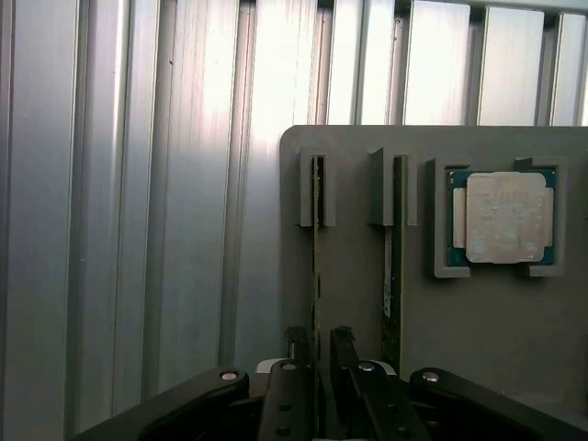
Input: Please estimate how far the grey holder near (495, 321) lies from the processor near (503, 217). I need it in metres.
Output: Approx. 0.056 m.
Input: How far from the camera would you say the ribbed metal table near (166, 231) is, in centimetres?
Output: Approx. 18.7 cm.
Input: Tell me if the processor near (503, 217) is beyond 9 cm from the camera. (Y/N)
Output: Y.
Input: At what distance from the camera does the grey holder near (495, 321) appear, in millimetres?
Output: Approx. 185 mm.
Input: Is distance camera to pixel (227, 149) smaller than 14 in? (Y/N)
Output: Y.
